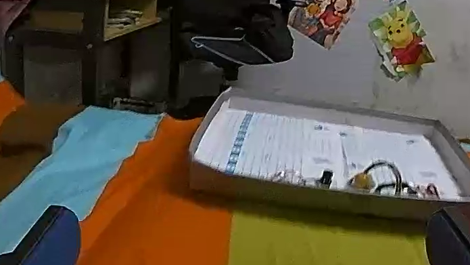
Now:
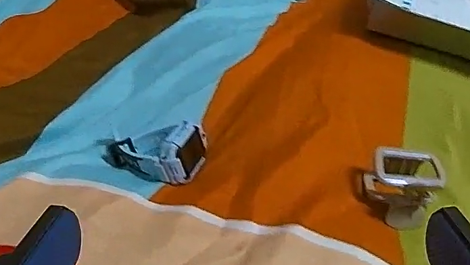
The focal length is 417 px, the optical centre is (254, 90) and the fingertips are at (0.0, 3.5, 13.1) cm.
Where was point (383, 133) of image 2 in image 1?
out of view
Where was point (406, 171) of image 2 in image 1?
out of view
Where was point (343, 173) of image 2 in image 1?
out of view
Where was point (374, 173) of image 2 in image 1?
out of view
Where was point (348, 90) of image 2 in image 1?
[169, 257]
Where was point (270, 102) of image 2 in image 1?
out of view
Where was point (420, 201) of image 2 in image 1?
out of view
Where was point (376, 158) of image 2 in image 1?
out of view
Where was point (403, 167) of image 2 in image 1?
out of view
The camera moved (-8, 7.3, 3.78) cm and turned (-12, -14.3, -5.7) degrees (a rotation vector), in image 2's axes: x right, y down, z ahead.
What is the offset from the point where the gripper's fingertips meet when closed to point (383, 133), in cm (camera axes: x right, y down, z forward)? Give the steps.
In image 1: out of view, so can't triangulate
Estimated depth ~ 35.1 cm
Right of the camera ~ 11.3 cm
Down from the camera ~ 3.7 cm
Offset = (right, down, depth) - fingertips = (11.3, 3.7, 35.1) - (0.0, 3.5, 13.1) = (11.3, 0.2, 22.0) cm
Is that point where the fingertips would close? no
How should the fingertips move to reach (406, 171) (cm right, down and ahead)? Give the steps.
In image 1: out of view, so can't triangulate
Estimated depth ~ 32.2 cm
Right of the camera ~ 12.5 cm
Down from the camera ~ 6.6 cm
Offset = (right, down, depth) - fingertips = (12.5, 6.6, 32.2) - (0.0, 3.5, 13.1) = (12.5, 3.1, 19.1) cm
Is that point where the fingertips would close? no
